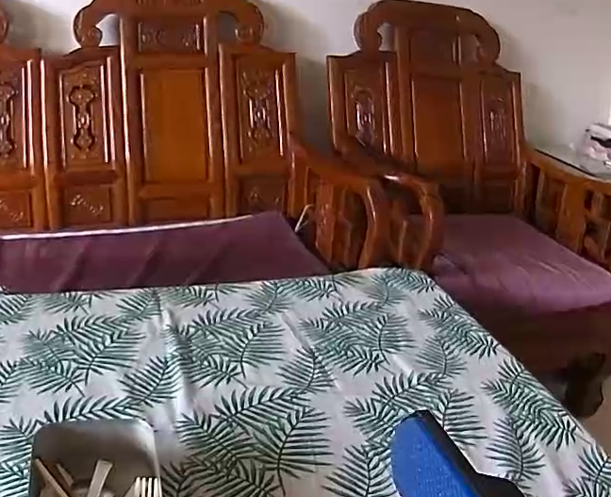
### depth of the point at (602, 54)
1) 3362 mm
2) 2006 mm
2)

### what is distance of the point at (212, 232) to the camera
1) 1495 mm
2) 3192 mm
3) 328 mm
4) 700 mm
1)

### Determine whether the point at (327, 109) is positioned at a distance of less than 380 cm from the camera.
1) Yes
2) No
1)

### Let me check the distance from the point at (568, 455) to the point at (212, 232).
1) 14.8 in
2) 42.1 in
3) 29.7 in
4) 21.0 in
2)

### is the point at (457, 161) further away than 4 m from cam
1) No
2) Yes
1)

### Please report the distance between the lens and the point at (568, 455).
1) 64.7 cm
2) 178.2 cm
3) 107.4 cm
1)

